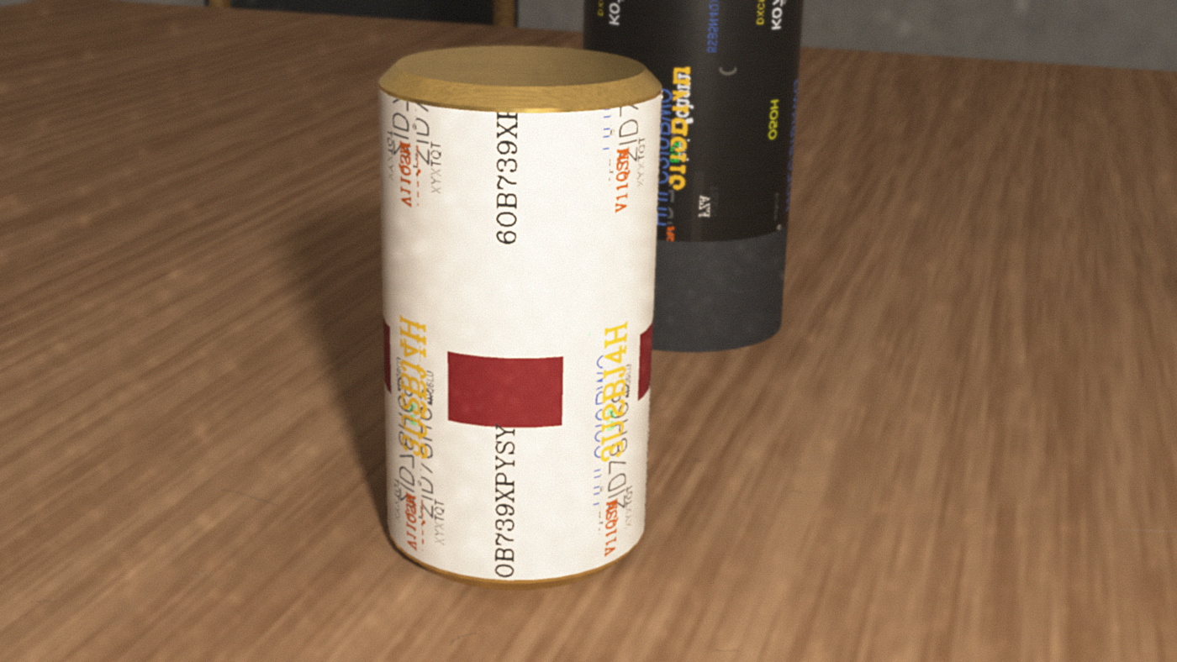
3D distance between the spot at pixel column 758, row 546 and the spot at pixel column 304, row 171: 0.45m
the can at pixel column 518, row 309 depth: 0.34m
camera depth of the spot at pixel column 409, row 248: 0.34m
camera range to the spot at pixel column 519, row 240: 0.33m
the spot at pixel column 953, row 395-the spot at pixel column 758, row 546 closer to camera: the spot at pixel column 758, row 546
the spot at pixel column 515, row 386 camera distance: 0.34m
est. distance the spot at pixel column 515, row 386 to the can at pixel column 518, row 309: 0.02m
